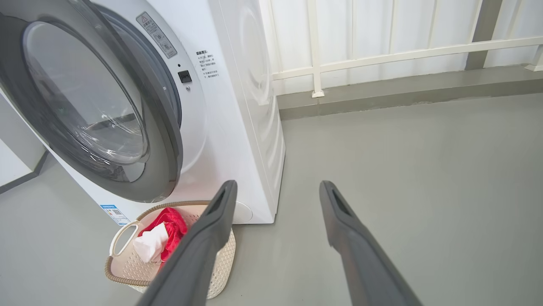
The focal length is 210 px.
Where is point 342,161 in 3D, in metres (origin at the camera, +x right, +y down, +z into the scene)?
(0.305, -0.038, 0.877)

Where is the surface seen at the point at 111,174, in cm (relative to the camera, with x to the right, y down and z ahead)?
(-42.0, 1.2, 54.0)

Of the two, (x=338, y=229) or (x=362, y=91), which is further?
(x=362, y=91)

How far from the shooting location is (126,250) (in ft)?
1.857

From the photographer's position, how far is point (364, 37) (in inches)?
46.12

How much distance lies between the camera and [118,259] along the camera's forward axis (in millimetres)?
537

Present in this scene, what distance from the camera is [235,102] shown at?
42.4 centimetres

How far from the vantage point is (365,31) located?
115.4 centimetres

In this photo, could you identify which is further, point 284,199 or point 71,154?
point 284,199

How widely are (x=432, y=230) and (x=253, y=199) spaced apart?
0.505 metres

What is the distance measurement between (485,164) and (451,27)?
0.848m

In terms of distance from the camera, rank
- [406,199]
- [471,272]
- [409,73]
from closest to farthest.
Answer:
[471,272] → [406,199] → [409,73]

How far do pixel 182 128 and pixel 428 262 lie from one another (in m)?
0.691

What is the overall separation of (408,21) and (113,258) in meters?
1.644

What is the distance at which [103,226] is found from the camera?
847 mm

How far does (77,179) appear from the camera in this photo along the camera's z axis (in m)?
0.655

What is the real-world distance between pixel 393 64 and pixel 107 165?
5.110 ft

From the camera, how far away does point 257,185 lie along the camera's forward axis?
1.837 ft

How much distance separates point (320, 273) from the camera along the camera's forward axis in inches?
21.12

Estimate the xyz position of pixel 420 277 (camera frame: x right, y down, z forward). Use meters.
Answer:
(0.354, 0.254, 0.479)

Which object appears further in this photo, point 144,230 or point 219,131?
point 144,230

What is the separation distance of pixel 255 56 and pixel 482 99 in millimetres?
1240

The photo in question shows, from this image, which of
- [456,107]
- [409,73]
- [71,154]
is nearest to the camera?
[71,154]
